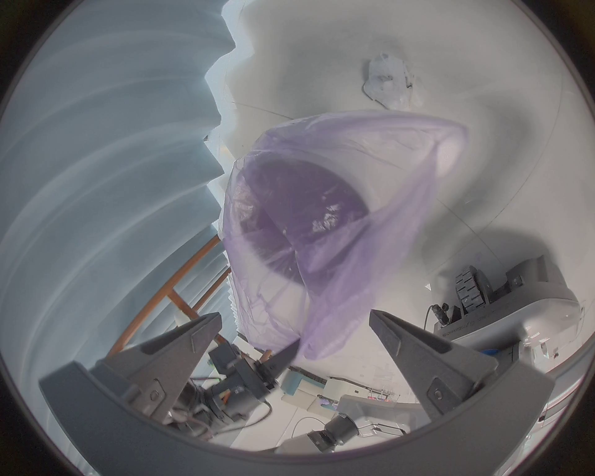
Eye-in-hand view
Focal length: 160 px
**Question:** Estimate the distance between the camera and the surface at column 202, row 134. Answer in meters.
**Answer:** 0.397

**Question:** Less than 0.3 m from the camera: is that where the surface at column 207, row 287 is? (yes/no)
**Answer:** No.

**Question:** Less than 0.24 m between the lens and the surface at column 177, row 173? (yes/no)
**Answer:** No.

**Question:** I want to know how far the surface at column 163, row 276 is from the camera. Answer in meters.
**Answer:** 0.512

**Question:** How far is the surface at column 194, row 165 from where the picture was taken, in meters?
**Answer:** 0.404

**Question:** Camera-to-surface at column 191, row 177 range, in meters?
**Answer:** 0.397

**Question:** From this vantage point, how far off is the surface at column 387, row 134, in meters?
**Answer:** 0.254

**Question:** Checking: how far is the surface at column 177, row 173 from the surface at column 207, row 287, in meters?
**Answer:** 0.608

